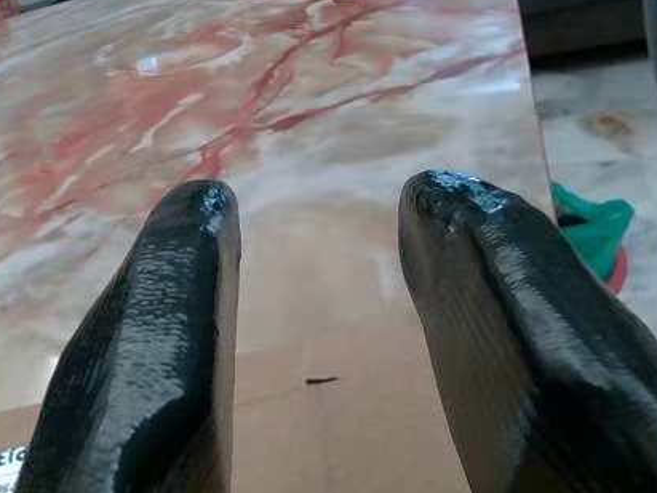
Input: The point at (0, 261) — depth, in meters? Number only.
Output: 0.291
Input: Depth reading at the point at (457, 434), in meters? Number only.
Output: 0.087
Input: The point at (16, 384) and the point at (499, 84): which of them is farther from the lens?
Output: point at (499, 84)
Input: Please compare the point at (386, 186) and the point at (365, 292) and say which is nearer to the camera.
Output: point at (365, 292)
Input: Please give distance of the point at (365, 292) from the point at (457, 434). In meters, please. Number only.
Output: 0.123
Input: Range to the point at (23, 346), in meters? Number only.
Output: 0.229
